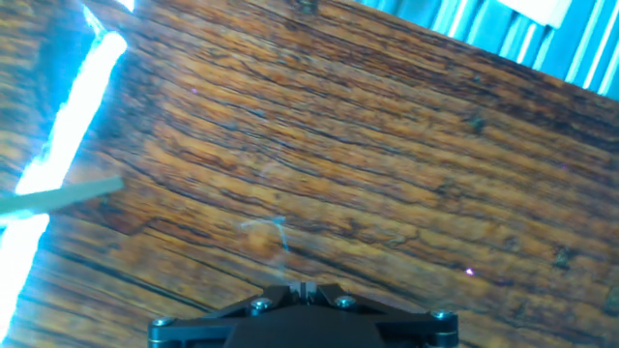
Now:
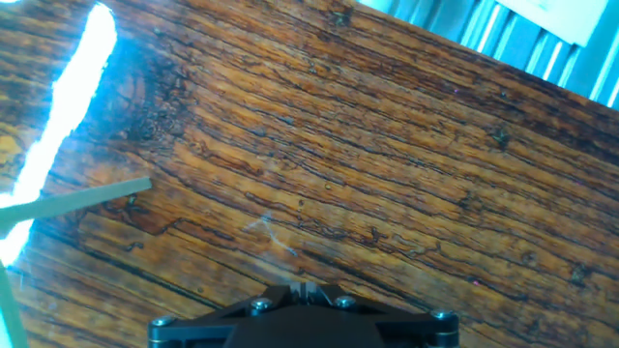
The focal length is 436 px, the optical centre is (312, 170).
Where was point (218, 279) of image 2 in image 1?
[197, 278]
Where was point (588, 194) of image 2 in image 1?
[568, 177]
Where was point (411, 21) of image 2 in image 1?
[380, 8]
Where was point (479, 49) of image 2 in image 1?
[450, 34]
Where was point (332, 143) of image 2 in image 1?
[305, 135]
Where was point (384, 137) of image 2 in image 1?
[357, 127]
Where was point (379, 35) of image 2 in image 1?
[348, 22]
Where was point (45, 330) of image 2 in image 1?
[26, 336]
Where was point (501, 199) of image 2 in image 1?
[479, 185]
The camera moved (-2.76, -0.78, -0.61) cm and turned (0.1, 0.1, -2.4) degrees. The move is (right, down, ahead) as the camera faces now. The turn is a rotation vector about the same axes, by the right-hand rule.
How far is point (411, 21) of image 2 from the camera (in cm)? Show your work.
In image 1: (380, 8)
Lens distortion: small
With the camera's turn undone = (380, 8) rotated by (-0.1, -0.1, 2.4) degrees = (386, 12)
Disparity in x = 386 - 411 = -25 px
Pixels from centre = 386 - 312 = 74 px
Depth = (focal length * move right - pixels from centre * move ahead) / disparity = (436 * (-2.76) - 74 * (-0.61)) / (-25) = (-1203.36 - (-45.14)) / (-25) = -1158.22 / (-25) = 46.3 cm
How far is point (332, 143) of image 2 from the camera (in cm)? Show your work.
In image 1: (305, 135)
Lens distortion: small
With the camera's turn undone = (305, 135) rotated by (-0.1, -0.1, 2.4) degrees = (306, 135)
Disparity in x = 306 - 332 = -26 px
Pixels from centre = 306 - 312 = -6 px
Depth = (focal length * move right - pixels from centre * move ahead) / disparity = (436 * (-2.76) - (-6) * (-0.61)) / (-26) = (-1203.36 - 3.66) / (-26) = -1207.02 / (-26) = 46.4 cm
